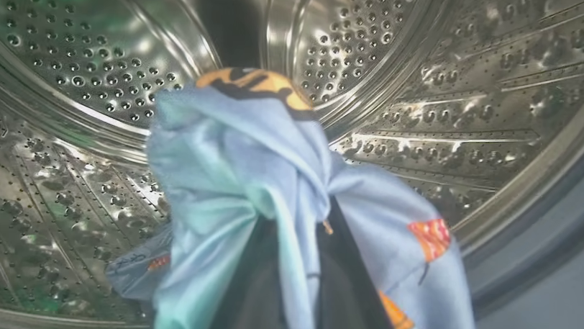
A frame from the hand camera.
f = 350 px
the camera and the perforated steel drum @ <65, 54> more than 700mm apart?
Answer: No.
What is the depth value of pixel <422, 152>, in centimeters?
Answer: Approximately 35.7cm.
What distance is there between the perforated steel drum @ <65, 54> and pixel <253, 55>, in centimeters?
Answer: Approximately 18.2cm.
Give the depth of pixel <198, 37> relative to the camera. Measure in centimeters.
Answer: Approximately 35.2cm.
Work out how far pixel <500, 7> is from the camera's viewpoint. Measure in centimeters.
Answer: Approximately 30.5cm.
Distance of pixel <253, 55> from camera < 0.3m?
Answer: No.
